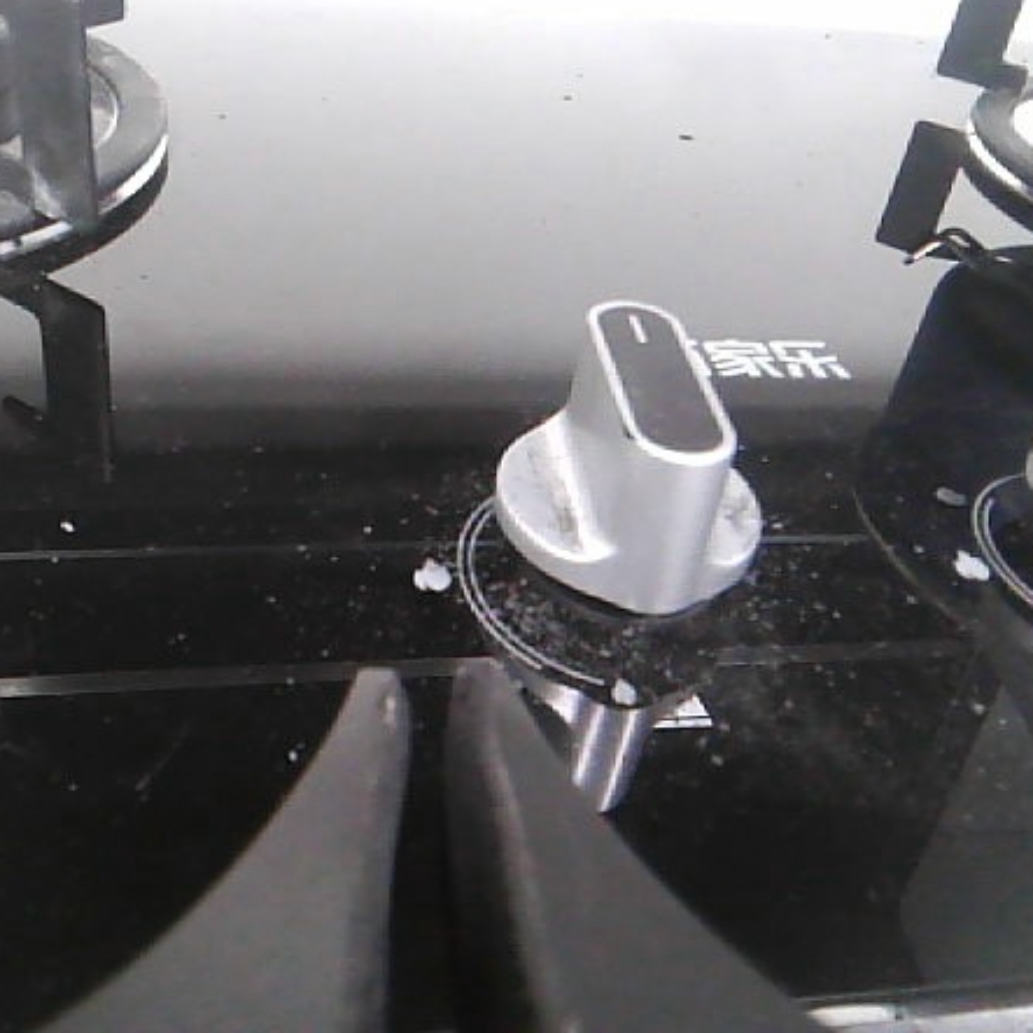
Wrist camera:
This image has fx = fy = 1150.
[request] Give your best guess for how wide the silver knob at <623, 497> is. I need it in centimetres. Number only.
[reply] 3.8
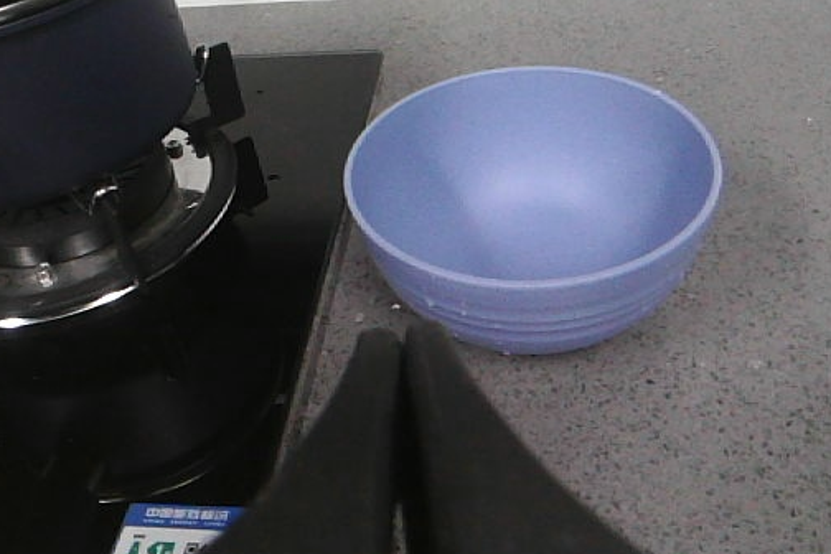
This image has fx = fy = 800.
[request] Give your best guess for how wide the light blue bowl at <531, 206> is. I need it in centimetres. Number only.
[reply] 13.6
